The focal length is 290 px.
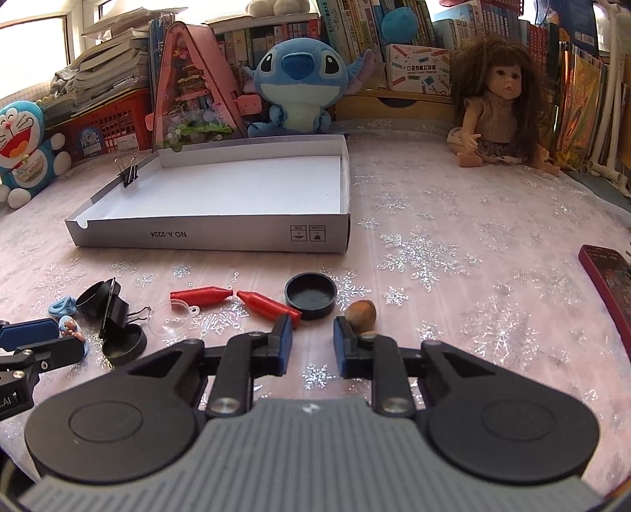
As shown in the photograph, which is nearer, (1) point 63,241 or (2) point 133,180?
(1) point 63,241

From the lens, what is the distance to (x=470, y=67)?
1.145 ft

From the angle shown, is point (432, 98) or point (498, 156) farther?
point (432, 98)

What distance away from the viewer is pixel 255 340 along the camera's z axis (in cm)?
9.5

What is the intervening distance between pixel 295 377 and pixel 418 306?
0.093 metres

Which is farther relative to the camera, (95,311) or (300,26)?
(300,26)

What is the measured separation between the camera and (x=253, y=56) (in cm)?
49.9

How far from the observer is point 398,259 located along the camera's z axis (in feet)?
0.734

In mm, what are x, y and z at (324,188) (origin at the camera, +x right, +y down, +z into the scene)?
(15, -69, 322)

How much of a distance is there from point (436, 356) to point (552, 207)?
361 mm

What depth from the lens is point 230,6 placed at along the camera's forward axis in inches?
20.22

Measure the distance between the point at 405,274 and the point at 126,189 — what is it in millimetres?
369

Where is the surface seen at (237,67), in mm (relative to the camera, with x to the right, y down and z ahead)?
(-148, -364, 490)

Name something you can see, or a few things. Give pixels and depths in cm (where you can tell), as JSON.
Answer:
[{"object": "black cap", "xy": [311, 301], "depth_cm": 18.3}, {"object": "clear plastic ring", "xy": [173, 319]}, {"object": "brown nut", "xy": [361, 315], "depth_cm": 15.7}, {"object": "doll", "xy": [489, 114], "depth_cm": 38.5}, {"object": "white shallow box", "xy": [217, 238], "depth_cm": 23.1}, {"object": "binder clip", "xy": [127, 173], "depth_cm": 34.1}]

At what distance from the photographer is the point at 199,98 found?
0.417m

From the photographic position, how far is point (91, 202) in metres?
0.280

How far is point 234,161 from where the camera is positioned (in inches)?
16.41

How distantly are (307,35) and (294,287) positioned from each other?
0.497 m
